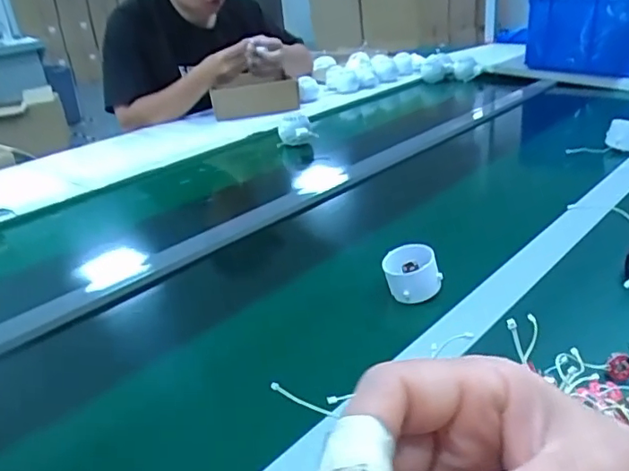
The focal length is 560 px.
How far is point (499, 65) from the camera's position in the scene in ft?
4.98

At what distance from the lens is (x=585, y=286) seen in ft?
1.74

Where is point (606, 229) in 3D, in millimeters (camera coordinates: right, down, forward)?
(328, -7, 628)

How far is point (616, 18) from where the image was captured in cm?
130.0

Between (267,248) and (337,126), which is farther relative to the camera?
(337,126)

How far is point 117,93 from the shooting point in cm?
140.2

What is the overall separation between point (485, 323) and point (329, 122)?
0.95m

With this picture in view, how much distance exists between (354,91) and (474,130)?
0.49m

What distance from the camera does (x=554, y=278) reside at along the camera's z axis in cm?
55.5

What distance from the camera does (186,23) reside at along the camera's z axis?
4.989 feet

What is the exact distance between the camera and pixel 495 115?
1.20 metres

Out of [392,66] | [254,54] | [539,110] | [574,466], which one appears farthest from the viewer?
[392,66]

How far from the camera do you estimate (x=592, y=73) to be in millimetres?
1333

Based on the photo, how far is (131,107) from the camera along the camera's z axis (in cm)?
146.5

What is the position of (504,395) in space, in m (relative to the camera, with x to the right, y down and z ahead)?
(0.053, 0.045, 0.156)

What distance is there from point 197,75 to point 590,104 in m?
0.91

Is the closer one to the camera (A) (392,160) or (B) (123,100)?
(A) (392,160)

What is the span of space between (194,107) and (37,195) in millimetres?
454

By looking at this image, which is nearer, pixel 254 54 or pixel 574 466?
pixel 574 466

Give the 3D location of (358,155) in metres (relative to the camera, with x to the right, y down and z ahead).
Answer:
(0.076, -0.137, 0.955)

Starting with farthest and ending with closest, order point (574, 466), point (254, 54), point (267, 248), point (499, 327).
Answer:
point (254, 54) → point (267, 248) → point (499, 327) → point (574, 466)

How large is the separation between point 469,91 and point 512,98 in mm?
239

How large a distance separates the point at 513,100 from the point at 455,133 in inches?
11.71
